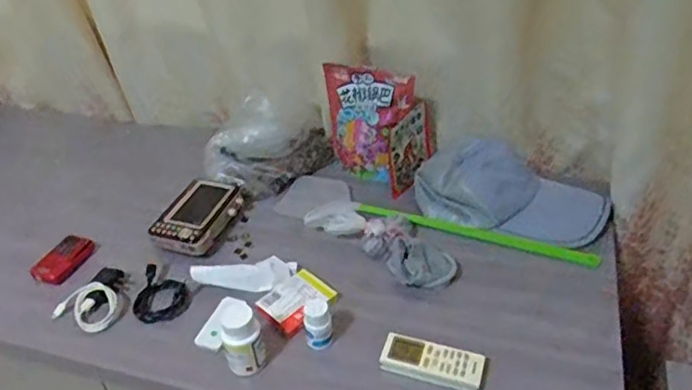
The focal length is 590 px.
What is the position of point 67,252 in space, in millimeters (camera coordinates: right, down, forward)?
(-421, 87, 888)

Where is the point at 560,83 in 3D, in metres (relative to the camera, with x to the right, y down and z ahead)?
(0.337, -0.175, 0.921)

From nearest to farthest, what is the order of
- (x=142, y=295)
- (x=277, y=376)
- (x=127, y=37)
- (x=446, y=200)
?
(x=277, y=376), (x=142, y=295), (x=446, y=200), (x=127, y=37)

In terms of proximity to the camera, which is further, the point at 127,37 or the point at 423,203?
the point at 127,37

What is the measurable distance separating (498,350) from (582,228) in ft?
1.032

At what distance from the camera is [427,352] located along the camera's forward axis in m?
0.714

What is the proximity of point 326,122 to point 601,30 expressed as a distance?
18.10 inches

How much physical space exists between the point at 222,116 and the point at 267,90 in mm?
135

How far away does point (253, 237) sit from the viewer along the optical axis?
0.918 m

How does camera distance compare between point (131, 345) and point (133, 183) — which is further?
point (133, 183)

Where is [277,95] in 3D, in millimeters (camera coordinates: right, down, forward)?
(-122, -175, 1034)

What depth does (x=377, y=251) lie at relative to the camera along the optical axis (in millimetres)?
843

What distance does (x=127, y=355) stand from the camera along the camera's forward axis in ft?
2.531

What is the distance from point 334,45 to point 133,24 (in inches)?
15.94

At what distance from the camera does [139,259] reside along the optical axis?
0.866m

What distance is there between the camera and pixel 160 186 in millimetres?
987

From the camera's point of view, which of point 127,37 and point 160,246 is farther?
point 127,37

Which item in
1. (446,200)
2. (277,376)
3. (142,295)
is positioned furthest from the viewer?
(446,200)

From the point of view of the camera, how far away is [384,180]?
975mm

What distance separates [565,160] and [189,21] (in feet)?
2.274

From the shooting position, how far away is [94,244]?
0.908 m

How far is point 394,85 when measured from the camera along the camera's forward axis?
912 millimetres

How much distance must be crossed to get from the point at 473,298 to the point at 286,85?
1.564 feet
